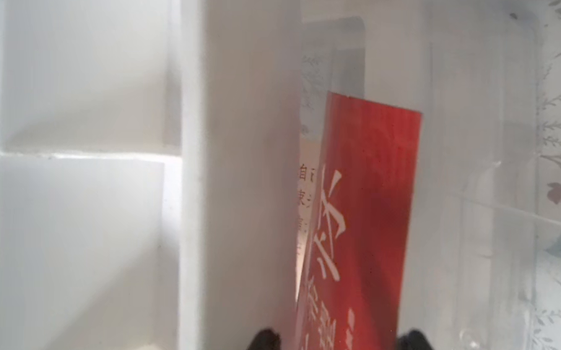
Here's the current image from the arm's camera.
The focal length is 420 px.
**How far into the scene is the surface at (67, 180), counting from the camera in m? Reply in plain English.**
About 0.132 m.

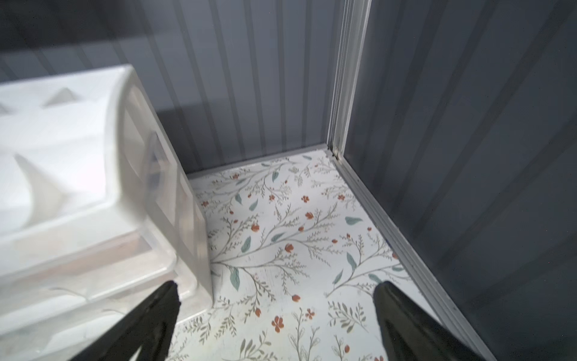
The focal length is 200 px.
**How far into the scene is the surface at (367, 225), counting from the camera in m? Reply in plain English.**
About 0.375 m.

